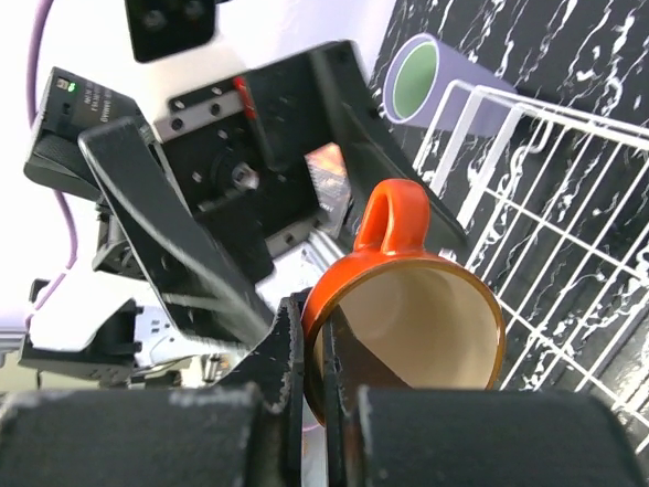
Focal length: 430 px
What's the camera depth reading for pixel (213, 255)?
A: 32.6 cm
B: 64.3 cm
C: 16.6 cm

C: 16.6 cm

What's the camera depth reading for pixel (238, 203)?
A: 11.5 cm
B: 21.6 cm

B: 21.6 cm

What's the camera depth reading for pixel (391, 43)?
A: 70.6 cm
B: 125.3 cm

A: 70.6 cm

What's the camera depth reading for pixel (336, 232)?
A: 150.1 cm
B: 79.0 cm

B: 79.0 cm

